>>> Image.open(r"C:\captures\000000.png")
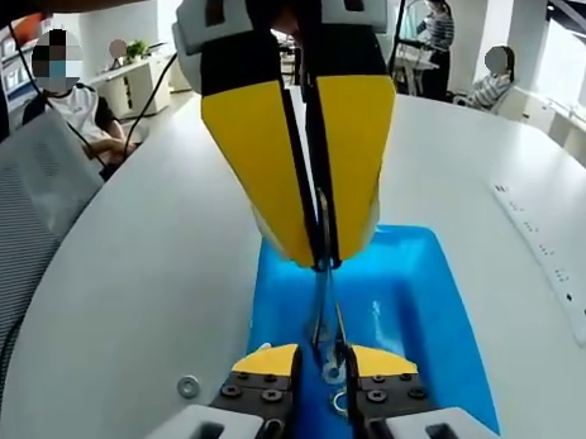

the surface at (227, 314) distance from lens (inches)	7.4
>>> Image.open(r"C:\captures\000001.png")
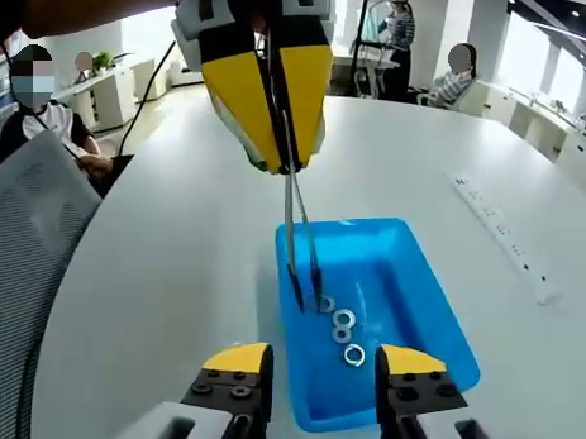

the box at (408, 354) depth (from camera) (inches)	3.4
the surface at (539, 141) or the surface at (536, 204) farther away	surface at (539, 141)
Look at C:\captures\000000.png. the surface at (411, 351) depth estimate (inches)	6.1
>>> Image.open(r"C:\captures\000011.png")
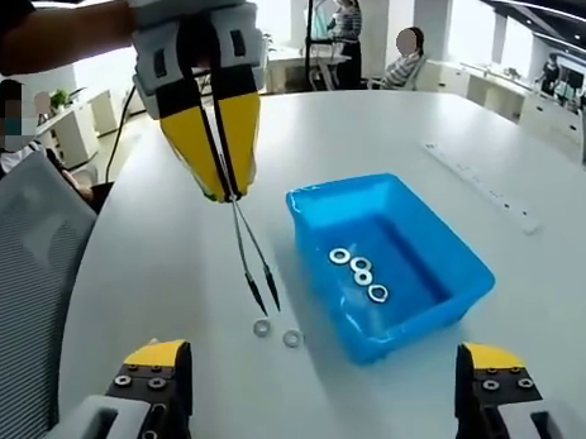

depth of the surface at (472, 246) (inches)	9.9
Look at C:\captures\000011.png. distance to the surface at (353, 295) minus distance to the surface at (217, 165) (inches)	4.1
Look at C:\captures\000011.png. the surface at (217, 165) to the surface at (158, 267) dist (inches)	7.8
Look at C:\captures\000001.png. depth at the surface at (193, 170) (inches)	16.0
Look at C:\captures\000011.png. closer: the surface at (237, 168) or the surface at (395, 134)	surface at (237, 168)
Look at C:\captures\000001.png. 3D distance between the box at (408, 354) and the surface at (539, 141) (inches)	131.6
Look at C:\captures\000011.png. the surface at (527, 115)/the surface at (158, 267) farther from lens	surface at (527, 115)
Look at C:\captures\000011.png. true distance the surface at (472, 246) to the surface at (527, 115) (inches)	96.1
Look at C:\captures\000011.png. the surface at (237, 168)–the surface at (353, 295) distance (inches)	6.1
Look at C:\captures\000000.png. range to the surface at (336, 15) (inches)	2.5
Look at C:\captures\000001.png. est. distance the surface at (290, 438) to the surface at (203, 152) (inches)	17.4
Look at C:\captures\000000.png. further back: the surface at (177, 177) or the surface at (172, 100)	surface at (172, 100)
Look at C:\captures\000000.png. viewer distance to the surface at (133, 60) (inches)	103.5
